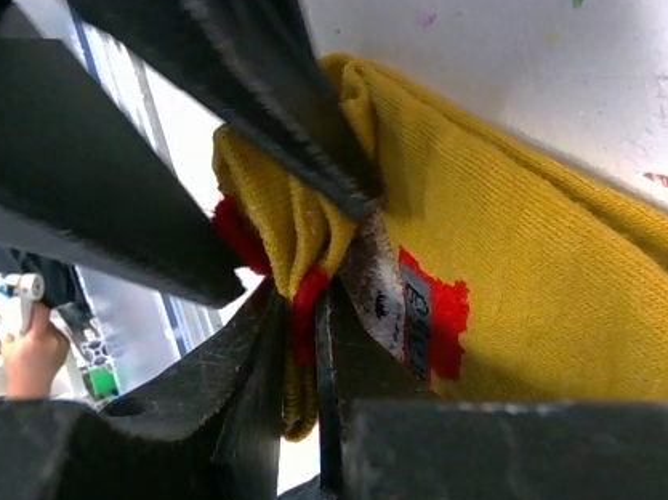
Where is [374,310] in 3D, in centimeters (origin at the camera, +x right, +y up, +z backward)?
(0.9, -1.3, -14.2)

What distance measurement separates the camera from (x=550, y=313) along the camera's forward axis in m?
0.095

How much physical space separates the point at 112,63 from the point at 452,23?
23.9cm

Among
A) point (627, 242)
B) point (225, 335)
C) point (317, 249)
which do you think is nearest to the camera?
point (627, 242)

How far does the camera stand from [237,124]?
9.2cm

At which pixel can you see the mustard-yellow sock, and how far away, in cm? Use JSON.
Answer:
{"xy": [601, 326], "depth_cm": 8.8}

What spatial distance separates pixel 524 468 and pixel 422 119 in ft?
0.270

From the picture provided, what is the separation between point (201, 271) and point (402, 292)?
0.041 meters

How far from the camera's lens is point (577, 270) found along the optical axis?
88mm

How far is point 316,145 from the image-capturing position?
0.099 meters

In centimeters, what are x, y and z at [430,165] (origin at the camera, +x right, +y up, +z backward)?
(1.6, 1.5, -10.8)

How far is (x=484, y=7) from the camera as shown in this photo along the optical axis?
9.6cm

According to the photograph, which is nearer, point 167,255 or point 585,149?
point 585,149

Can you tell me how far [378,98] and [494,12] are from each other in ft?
0.096

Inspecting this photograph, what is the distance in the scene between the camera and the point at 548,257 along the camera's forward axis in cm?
9.2

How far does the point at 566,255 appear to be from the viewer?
0.293 feet

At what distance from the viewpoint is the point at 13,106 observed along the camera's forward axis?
10.5 centimetres

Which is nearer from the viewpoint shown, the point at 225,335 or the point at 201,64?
the point at 201,64
